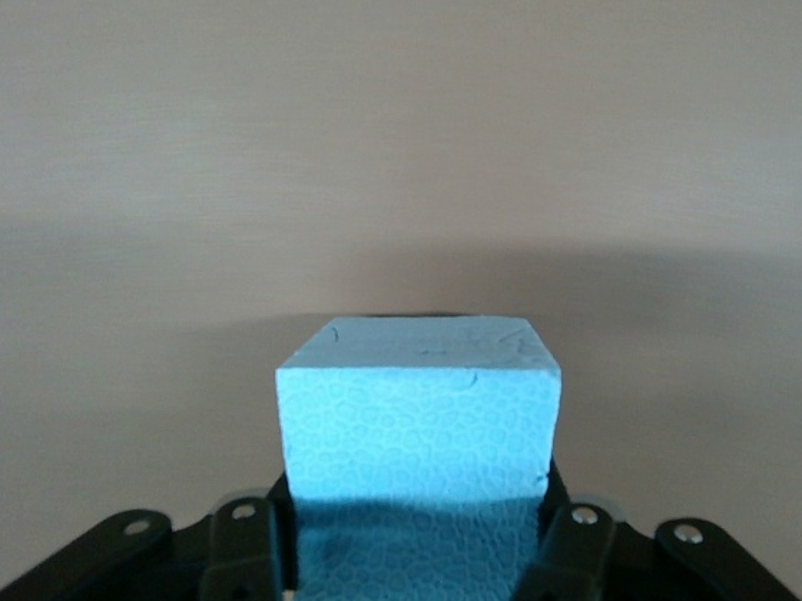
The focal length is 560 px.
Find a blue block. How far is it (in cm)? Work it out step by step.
Position in the image: (418, 421)
Opposite edges: (285, 464), (549, 464)
Size in the image = 549 − 285 = 264 px
Actual size ≈ 6.0 cm
Distance = focal length × actual size / size in the image = 560 × 6.0 / 264 = 12.7 cm
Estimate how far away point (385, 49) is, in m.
0.179
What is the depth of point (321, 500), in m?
0.127
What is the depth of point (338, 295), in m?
0.184
